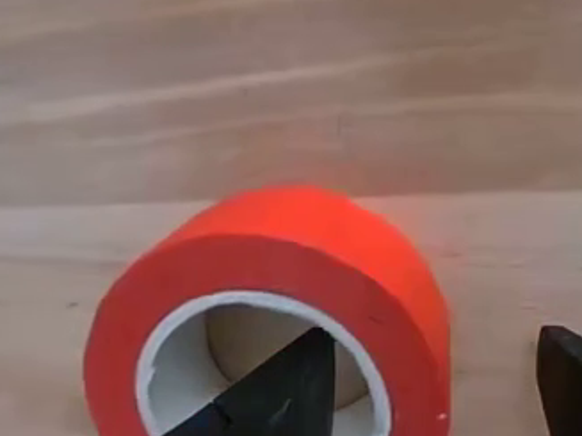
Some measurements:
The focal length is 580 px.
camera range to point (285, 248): 8.8 centimeters
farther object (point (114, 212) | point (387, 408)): point (114, 212)
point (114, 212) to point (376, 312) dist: 6.2 centimeters
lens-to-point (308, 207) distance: 10.2 centimeters
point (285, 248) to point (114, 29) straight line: 5.4 centimeters
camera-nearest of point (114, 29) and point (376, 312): point (376, 312)
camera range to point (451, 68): 9.7 centimeters
